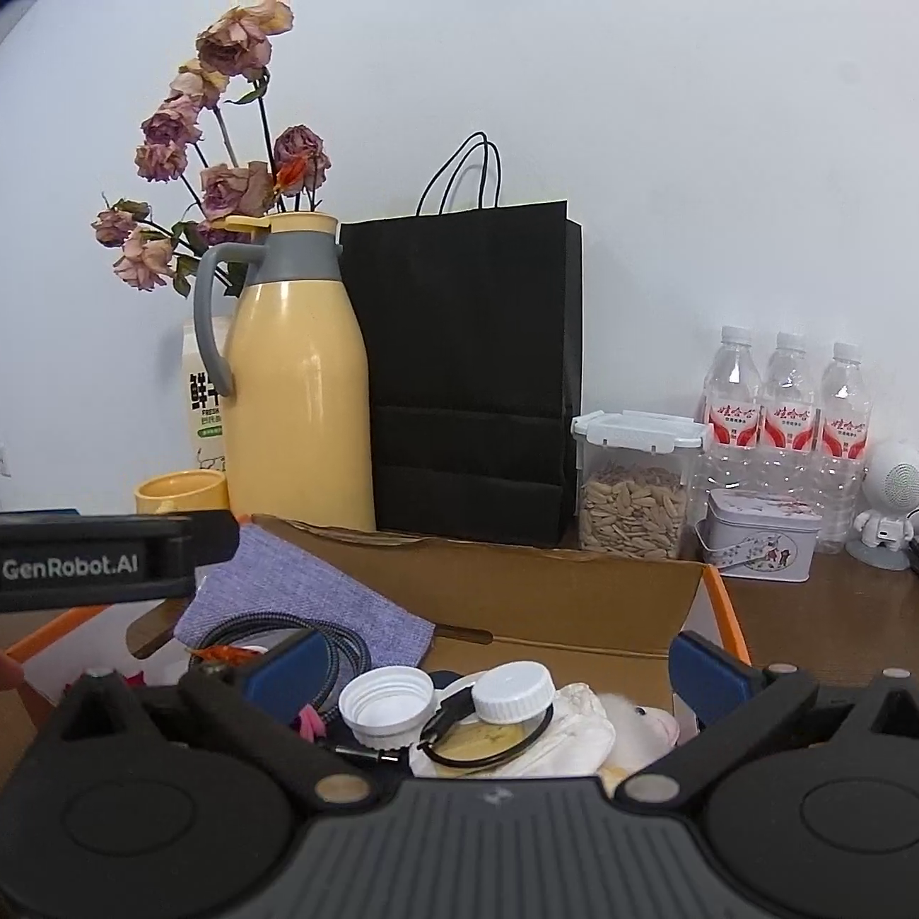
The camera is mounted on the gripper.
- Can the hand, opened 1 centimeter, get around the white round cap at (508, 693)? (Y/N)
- N
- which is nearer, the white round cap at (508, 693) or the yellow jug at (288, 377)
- The white round cap, by the look of it.
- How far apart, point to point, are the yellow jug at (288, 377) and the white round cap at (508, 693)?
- The distance is about 32.5 centimeters.
